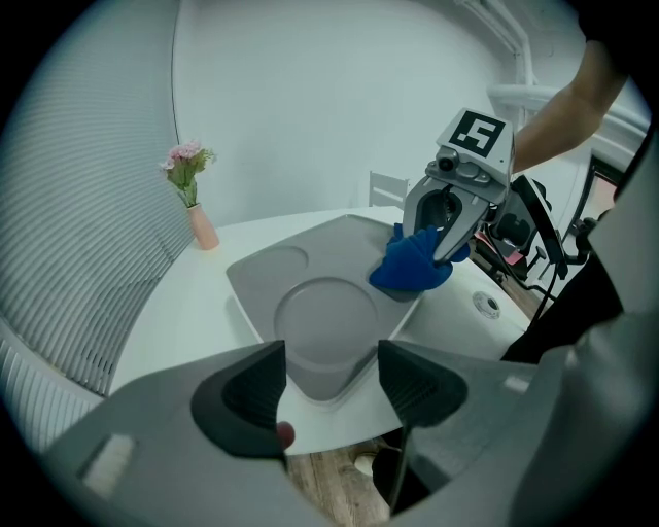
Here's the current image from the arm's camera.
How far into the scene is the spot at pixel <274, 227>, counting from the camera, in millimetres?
464 mm
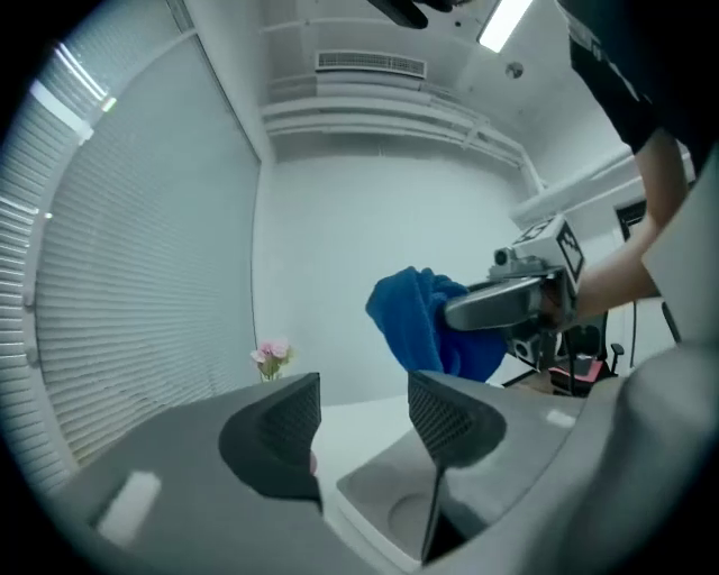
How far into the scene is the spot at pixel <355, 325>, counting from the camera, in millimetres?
1186 mm
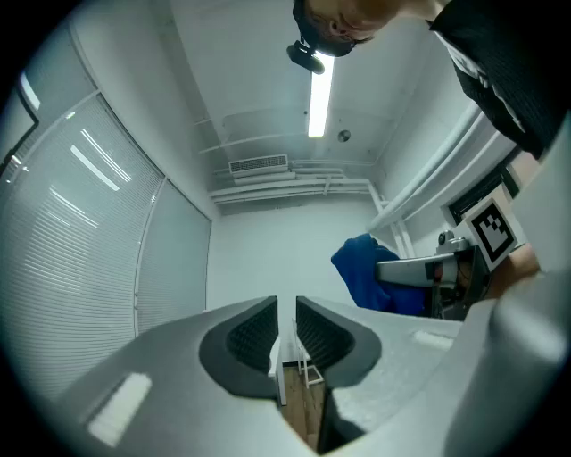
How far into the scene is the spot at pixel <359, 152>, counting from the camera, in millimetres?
2000 mm
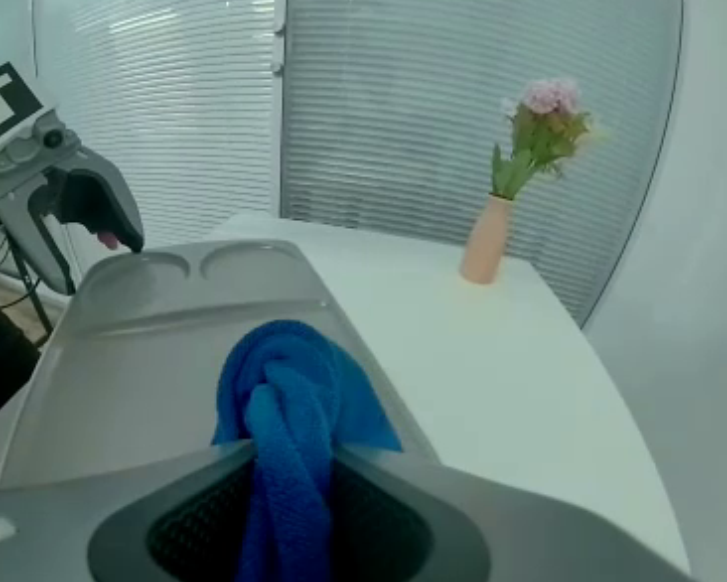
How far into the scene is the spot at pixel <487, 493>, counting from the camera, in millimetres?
64 mm
